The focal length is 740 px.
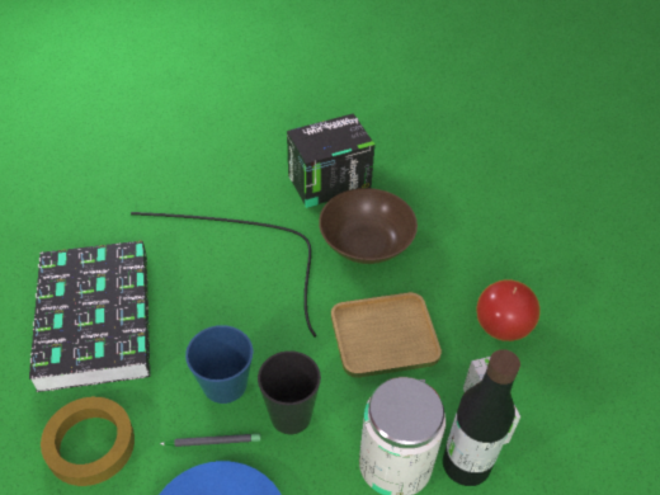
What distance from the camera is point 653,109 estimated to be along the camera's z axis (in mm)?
1373

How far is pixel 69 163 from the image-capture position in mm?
1253

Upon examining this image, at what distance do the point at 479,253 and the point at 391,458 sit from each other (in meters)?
0.434

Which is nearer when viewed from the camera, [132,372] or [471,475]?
[471,475]

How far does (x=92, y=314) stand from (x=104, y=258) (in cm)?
10.0

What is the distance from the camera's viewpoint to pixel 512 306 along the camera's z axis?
3.212 feet

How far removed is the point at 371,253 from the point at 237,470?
1.309 feet

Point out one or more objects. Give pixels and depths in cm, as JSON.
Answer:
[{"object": "pen", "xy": [213, 439], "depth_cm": 91.2}, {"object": "tray", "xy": [385, 335], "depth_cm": 102.9}, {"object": "cup", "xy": [290, 386], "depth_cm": 94.2}, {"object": "bottle", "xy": [482, 422], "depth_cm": 78.1}]

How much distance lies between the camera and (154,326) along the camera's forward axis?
40.74 inches

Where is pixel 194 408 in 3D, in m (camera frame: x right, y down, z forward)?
(-0.175, 0.208, 0.951)

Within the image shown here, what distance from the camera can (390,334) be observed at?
103.1 centimetres

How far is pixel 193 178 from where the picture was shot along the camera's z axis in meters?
1.234

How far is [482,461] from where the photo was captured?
32.97 inches

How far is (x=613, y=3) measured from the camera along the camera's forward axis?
160.5 cm

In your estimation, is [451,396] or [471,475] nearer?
[471,475]

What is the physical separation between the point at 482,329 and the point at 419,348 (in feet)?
0.323

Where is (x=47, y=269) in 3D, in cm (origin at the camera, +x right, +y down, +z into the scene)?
(-40.5, 3.2, 105.6)
